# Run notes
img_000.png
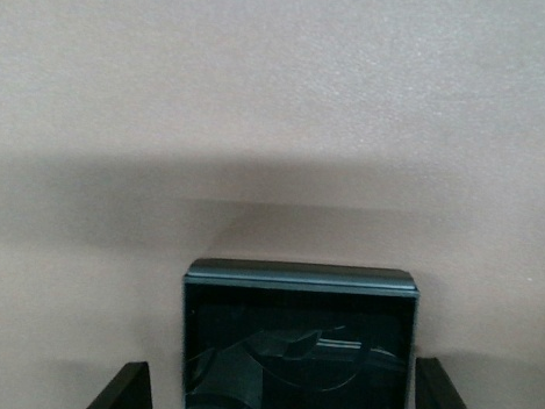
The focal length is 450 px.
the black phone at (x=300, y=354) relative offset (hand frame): Right 0.7 centimeters, up 1.7 centimeters and back 2.5 centimeters
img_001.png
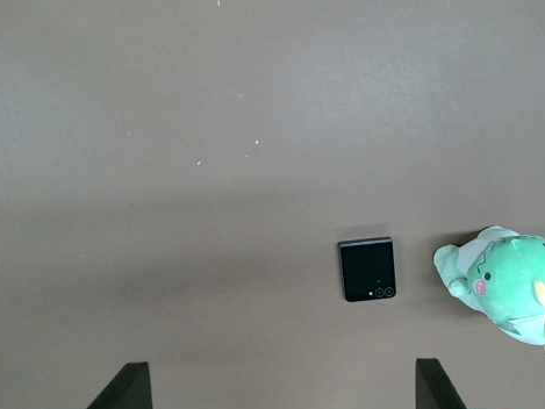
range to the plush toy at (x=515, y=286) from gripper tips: 34.8 centimeters
